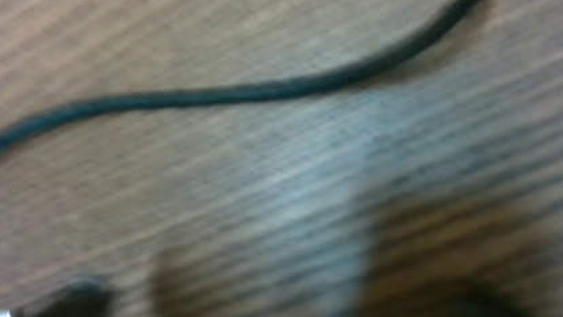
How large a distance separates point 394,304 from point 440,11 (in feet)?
0.239

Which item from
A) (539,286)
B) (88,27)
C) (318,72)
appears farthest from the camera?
(88,27)

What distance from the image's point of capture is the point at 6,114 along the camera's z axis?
141mm

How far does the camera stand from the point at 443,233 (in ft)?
0.335

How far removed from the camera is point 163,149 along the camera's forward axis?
124 millimetres

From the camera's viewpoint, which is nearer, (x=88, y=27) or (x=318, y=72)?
(x=318, y=72)

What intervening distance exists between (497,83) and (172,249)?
0.093m

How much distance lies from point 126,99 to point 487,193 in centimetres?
10.1

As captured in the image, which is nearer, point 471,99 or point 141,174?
point 471,99

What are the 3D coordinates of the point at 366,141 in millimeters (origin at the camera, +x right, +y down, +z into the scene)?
(21, -4, 110)

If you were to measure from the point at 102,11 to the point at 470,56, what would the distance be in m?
0.110

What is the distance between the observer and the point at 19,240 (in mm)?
132

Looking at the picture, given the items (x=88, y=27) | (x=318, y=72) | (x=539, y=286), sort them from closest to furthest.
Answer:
1. (x=539, y=286)
2. (x=318, y=72)
3. (x=88, y=27)

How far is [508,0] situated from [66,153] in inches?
5.08

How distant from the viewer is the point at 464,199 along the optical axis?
0.102 m

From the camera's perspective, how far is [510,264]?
0.097m

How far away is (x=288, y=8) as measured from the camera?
0.120 m

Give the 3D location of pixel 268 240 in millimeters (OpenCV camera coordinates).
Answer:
(-3, 21, 113)

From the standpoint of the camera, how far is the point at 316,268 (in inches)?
4.27

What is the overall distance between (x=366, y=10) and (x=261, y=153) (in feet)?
0.155

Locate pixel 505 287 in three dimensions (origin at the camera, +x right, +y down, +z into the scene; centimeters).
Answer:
(5.0, 2.9, 9.7)

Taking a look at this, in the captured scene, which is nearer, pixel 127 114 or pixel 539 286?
pixel 539 286

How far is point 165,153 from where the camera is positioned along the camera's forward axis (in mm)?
124
